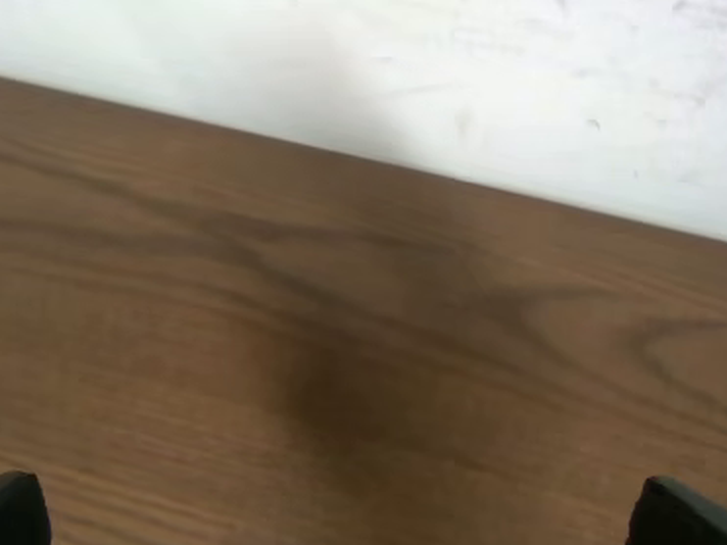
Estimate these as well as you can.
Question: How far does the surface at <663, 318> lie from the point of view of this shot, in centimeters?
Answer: About 43.6 centimeters

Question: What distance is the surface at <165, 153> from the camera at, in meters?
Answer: About 0.479 meters

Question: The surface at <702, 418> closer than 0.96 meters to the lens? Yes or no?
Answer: Yes

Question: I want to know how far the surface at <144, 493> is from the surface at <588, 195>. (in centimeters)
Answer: About 38.7 centimeters

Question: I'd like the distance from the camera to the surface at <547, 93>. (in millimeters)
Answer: About 444 millimeters

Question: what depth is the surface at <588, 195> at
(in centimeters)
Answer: About 50.9 centimeters

